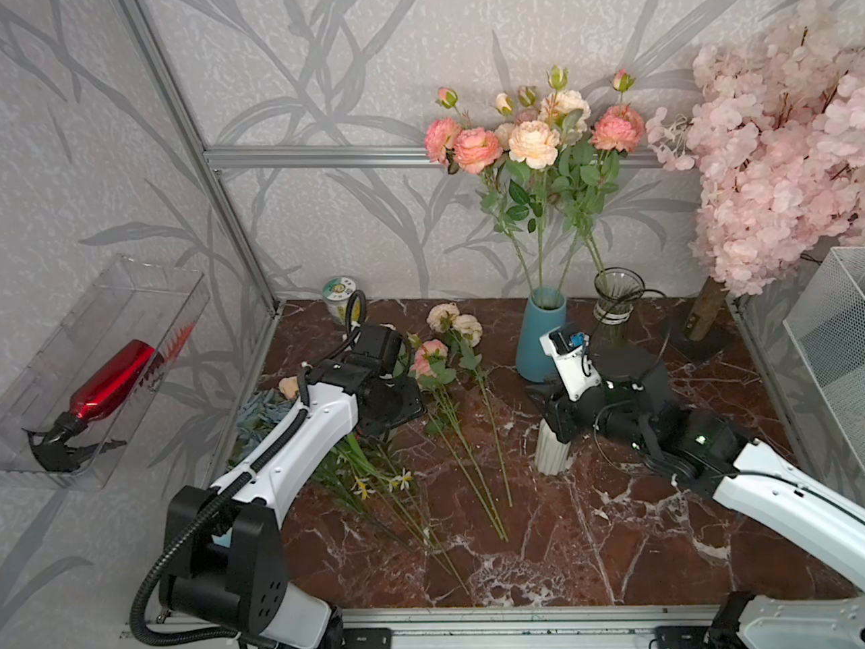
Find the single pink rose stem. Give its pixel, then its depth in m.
(618, 130), 0.788 m
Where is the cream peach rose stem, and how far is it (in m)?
(586, 191), 0.857 m
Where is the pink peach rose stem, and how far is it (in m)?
(451, 141), 0.800 m
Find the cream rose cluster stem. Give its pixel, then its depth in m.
(541, 146), 0.716 m
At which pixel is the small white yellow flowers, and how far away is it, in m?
(359, 489), 0.854 m
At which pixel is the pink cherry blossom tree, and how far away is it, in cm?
(826, 118), 58.9 cm
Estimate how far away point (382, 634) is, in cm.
76.4
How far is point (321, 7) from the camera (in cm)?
78.9
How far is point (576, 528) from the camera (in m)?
0.877
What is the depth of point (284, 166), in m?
0.993
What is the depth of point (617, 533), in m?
0.876
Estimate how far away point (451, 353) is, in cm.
110.8
